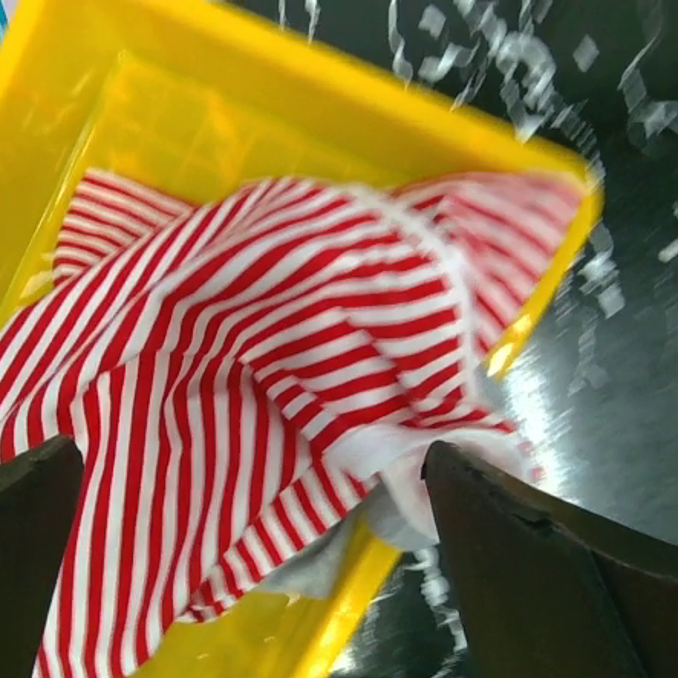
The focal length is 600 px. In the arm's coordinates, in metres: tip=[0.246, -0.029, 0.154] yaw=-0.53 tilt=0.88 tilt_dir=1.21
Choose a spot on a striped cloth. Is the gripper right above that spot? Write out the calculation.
Striped cloth: pixel (248, 352)
Where the gripper would land: (281, 433)
Error right in the picture ≈ -0.011 m
Error up in the picture ≈ 0.025 m
Picture right, in the arm's axes = (cos(yaw), sin(yaw)) = (cos(-0.53), sin(-0.53)) = (0.863, -0.506)
Picture up, in the arm's axes = (-sin(yaw), cos(yaw)) = (0.506, 0.863)
Move = error right · picture right + error up · picture up = -0.011 · (0.863, -0.506) + 0.025 · (0.506, 0.863) = (0.003, 0.027) m
Goal = tip + move = (0.246, -0.029) + (0.003, 0.027) = (0.249, -0.002) m
Distance to move = √(0.003² + 0.027²) = 0.027 m
Lined up (within 0.02 m)? 0.027 ≥ 0.02, so no
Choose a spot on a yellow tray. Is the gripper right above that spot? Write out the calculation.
Yellow tray: pixel (190, 98)
Where the gripper would land: (281, 433)
Error right in the picture ≈ -0.065 m
Error up in the picture ≈ 0.156 m
Picture right, in the arm's axes = (cos(yaw), sin(yaw)) = (cos(-0.53), sin(-0.53)) = (0.863, -0.506)
Picture up, in the arm's axes = (-sin(yaw), cos(yaw)) = (0.506, 0.863)
Move = error right · picture right + error up · picture up = -0.065 · (0.863, -0.506) + 0.156 · (0.506, 0.863) = (0.023, 0.168) m
Goal = tip + move = (0.246, -0.029) + (0.023, 0.168) = (0.269, 0.139) m
Distance to move = √(0.023² + 0.168²) = 0.170 m
Lined up (within 0.02 m)? 0.170 ≥ 0.02, so no
